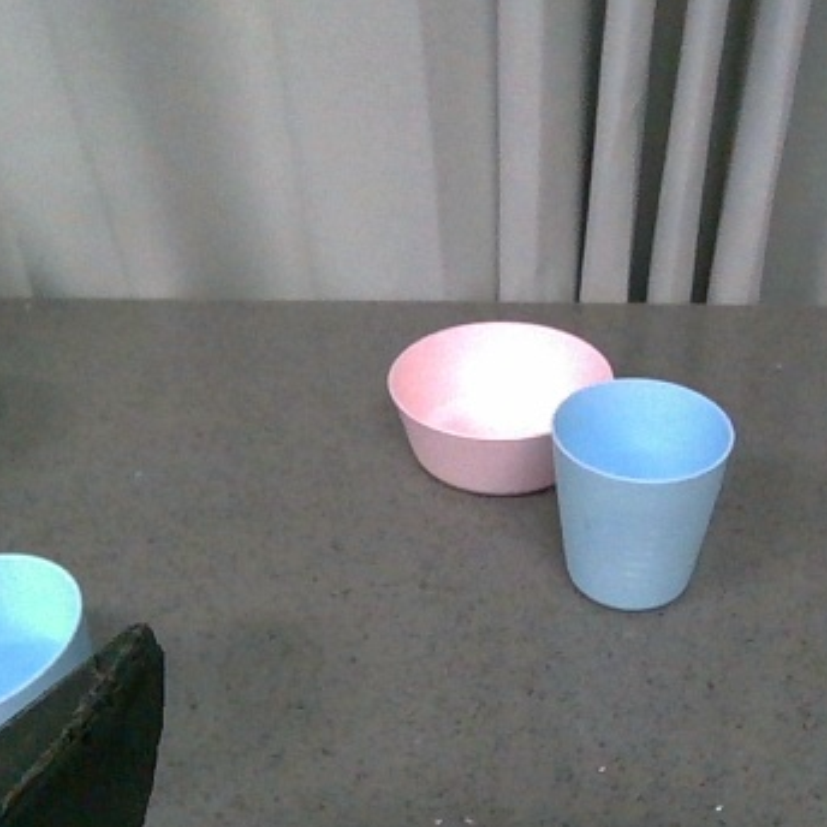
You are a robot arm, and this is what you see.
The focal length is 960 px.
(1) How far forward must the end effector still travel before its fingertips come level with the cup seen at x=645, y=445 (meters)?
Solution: roughly 0.303 meters
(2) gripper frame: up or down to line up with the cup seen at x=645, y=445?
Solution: down
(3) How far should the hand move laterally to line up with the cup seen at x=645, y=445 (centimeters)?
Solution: right: 6.8 centimeters
